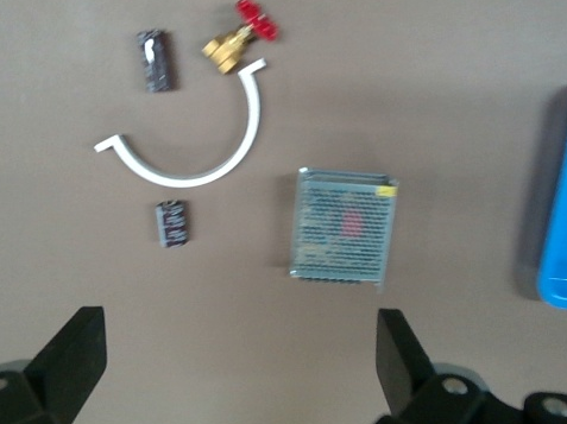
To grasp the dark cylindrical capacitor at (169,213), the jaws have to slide left.
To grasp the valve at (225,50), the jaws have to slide left.
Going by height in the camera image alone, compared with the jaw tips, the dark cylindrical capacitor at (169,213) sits higher.
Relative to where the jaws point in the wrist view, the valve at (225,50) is 146 mm up.
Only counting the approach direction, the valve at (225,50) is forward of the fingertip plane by 321 mm.
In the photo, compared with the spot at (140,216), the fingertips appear lower.
